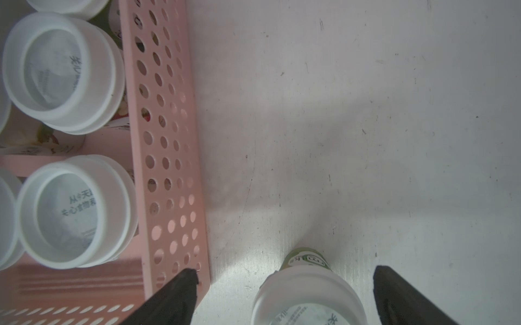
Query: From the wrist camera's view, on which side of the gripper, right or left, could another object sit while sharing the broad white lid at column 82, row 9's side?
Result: left
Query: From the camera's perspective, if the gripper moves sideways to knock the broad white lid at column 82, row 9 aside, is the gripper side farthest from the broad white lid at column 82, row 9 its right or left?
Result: right
